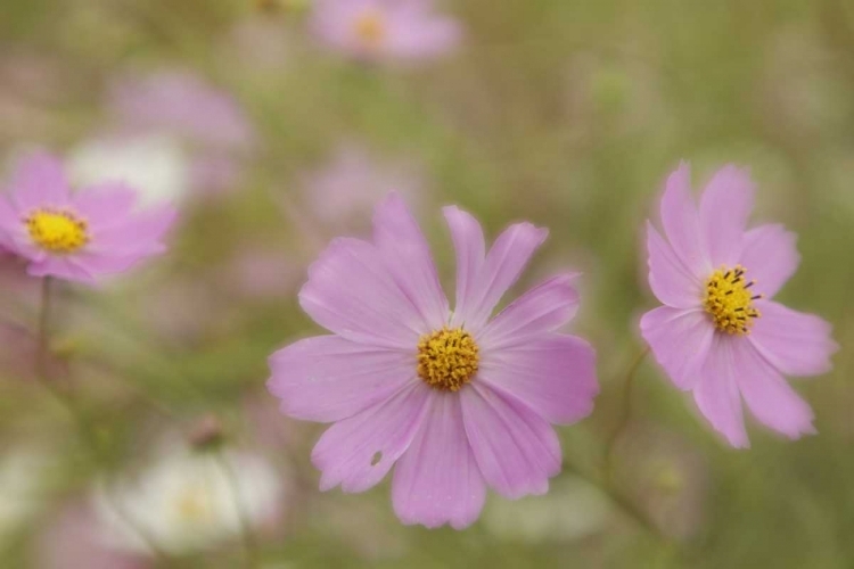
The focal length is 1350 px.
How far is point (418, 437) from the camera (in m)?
0.290
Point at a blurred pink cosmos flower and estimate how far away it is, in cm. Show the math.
Pixel: (436, 368)
Opposite edges: (309, 277), (559, 459)
Size in pixels = √((559 - 309)² + (459 - 277)²) = 309 px
Real size ≈ 6.6 cm
Distance = focal length × real size / size in pixels = 1350 × 6.6 / 309 = 28.8 cm
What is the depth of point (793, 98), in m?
0.604
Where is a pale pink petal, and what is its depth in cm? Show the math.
Pixel: (336, 377)
Opposite edges: (267, 384), (415, 370)
Size in pixels = √((415 - 267)² + (384 - 370)²) = 149 px
Real size ≈ 3.2 cm
Distance = focal length × real size / size in pixels = 1350 × 3.2 / 149 = 29.0 cm
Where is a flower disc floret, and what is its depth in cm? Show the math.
Pixel: (448, 359)
Opposite edges: (426, 382), (470, 335)
Size in pixels = √((470 - 426)² + (382 - 335)²) = 64 px
Real size ≈ 1.4 cm
Distance = focal length × real size / size in pixels = 1350 × 1.4 / 64 = 29.5 cm
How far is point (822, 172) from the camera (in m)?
0.559
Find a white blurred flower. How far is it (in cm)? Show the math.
Pixel: (188, 501)
Opposite edges: (99, 519), (279, 483)
Size in pixels = √((279 - 99)² + (519 - 483)²) = 184 px
Real size ≈ 6.2 cm
Distance = focal length × real size / size in pixels = 1350 × 6.2 / 184 = 45.5 cm
